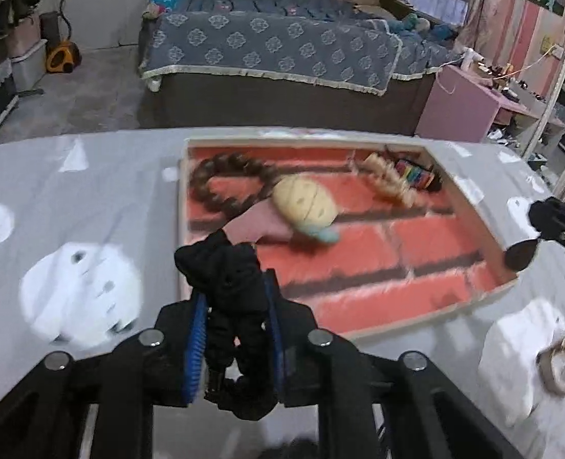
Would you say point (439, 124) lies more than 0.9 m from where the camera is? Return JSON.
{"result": true}
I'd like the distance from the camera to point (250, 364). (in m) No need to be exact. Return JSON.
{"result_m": 0.1}
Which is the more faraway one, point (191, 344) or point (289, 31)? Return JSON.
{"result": "point (289, 31)"}
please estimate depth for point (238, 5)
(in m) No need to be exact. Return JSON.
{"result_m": 2.2}
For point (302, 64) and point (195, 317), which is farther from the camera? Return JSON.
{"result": "point (302, 64)"}
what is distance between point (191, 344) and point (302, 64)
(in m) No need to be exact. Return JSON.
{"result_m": 1.6}
